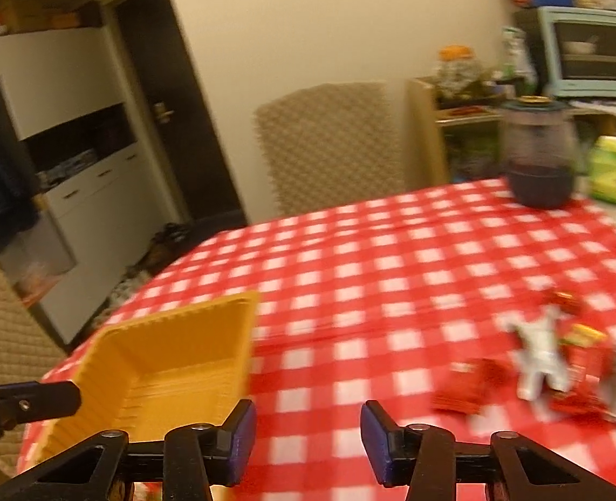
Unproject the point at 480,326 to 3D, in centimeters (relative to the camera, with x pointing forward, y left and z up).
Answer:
(36.9, -17.2, -7.1)

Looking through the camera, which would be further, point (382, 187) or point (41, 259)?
point (41, 259)

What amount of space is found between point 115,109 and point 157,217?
0.984m

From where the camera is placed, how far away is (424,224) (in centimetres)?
58.8

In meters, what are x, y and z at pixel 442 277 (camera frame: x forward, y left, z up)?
(0.465, -0.161, -0.029)

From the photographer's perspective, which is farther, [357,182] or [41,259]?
[41,259]

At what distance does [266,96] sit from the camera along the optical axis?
143.1cm

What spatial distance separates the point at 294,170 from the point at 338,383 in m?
1.019

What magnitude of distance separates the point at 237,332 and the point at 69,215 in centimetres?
225.9

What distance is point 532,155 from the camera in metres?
0.524

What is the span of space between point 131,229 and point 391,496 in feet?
9.515

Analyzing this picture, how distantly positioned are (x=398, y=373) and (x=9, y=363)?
97.8 centimetres

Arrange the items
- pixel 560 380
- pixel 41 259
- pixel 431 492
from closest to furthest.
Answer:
pixel 431 492 < pixel 560 380 < pixel 41 259

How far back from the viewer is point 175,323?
1.392 ft

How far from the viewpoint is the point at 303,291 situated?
520 millimetres

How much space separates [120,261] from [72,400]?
2.687 meters

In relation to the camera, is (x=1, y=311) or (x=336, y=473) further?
(x=1, y=311)

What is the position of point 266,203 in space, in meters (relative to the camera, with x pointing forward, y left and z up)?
(1.619, 0.168, 0.190)

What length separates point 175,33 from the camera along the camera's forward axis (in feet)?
9.079

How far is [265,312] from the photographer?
19.50 inches

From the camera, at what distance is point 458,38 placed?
1.237 metres

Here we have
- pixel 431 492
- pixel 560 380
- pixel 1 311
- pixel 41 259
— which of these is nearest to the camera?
pixel 431 492

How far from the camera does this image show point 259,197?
1613 millimetres
